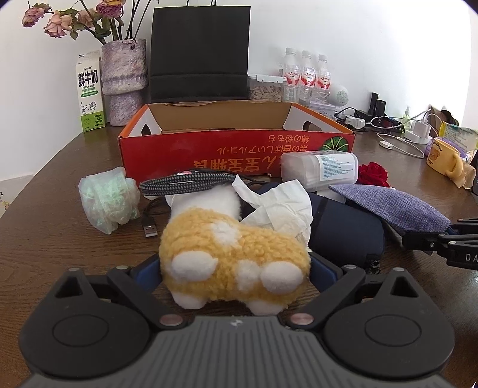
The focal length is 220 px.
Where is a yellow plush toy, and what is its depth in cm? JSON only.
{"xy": [213, 258], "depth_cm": 11.4}
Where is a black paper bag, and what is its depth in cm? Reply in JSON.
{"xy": [200, 46], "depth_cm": 46.6}
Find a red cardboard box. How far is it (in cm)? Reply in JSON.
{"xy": [244, 138], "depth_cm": 26.4}
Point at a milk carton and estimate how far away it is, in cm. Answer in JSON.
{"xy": [90, 97], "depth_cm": 47.3}
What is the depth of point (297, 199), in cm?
17.9
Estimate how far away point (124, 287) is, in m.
0.074
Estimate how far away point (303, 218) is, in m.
0.172
